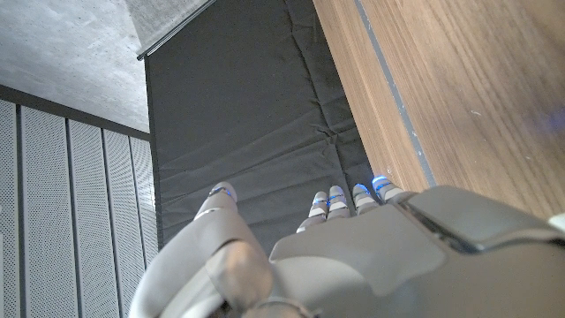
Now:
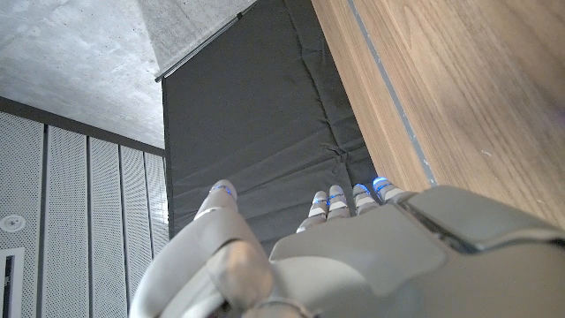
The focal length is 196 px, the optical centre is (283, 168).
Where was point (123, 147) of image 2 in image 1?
[106, 130]
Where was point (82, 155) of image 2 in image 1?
[61, 138]
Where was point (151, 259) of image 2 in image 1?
[141, 245]
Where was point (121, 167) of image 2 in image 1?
[105, 152]
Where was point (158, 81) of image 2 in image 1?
[140, 59]
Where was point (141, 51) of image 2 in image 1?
[120, 25]
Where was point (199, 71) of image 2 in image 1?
[184, 48]
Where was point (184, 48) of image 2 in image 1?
[168, 22]
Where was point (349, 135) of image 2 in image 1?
[339, 116]
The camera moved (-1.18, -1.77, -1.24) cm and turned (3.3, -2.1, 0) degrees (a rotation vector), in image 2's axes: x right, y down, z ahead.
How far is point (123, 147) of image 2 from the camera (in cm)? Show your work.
Match in image 1: (106, 130)
Lens distortion: small
With the camera's turn undone = (106, 130) rotated by (-3.3, 2.1, 0) degrees = (120, 143)
Disparity in y = 143 - 147 = -4 px, too small to triangulate
Estimated depth ≈ 155.8 cm
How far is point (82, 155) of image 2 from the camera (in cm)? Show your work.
Match in image 1: (61, 138)
Lens distortion: small
With the camera's turn undone = (61, 138) rotated by (-3.3, 2.1, 0) degrees = (78, 150)
Disparity in y = 150 - 155 = -5 px, too small to triangulate
Estimated depth ≈ 128.0 cm
